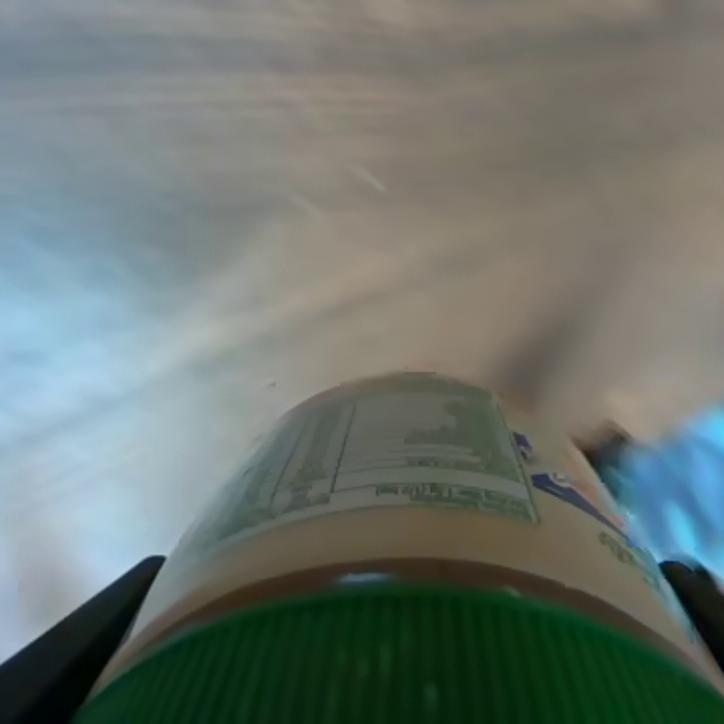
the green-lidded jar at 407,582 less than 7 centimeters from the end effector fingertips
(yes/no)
yes
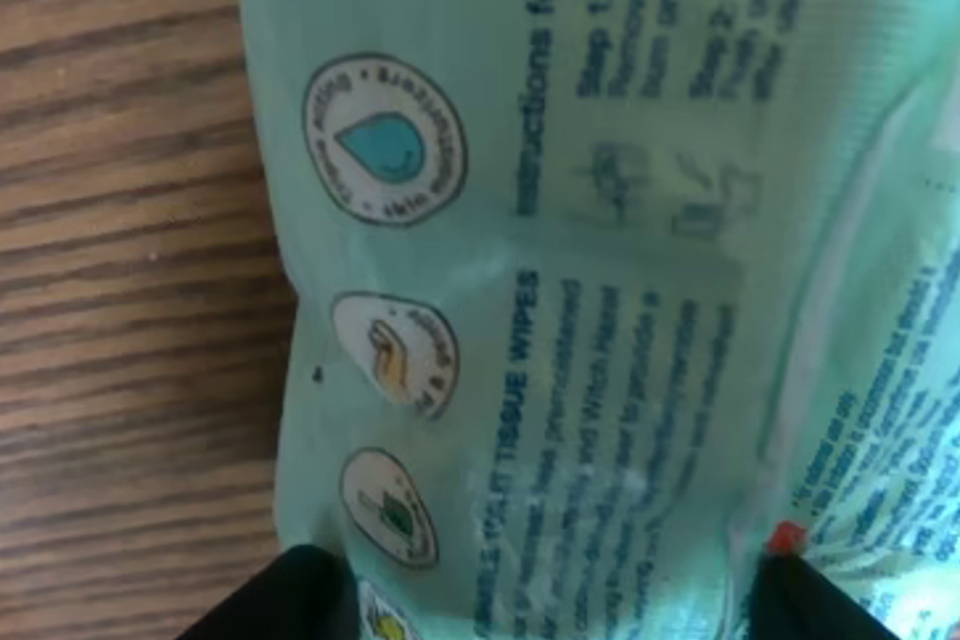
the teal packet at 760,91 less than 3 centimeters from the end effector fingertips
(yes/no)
no
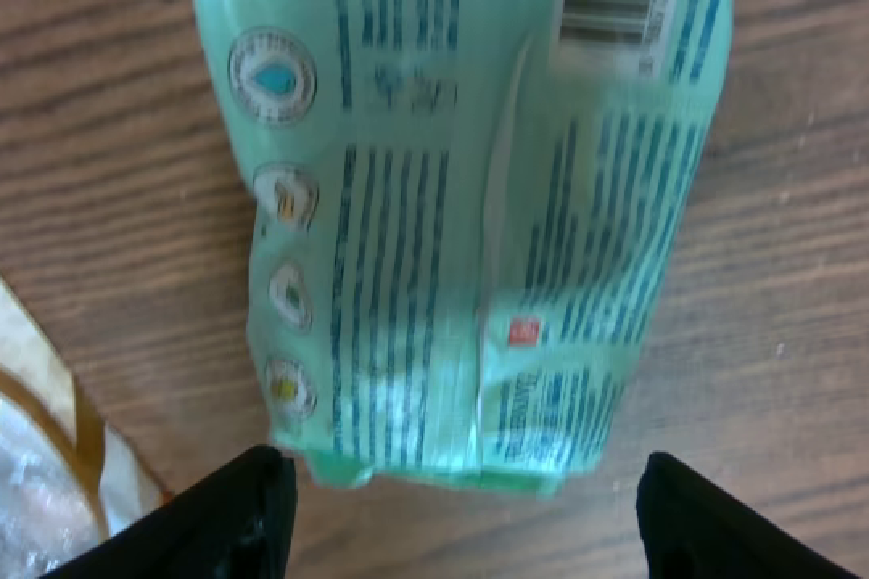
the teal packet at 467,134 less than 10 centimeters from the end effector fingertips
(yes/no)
yes
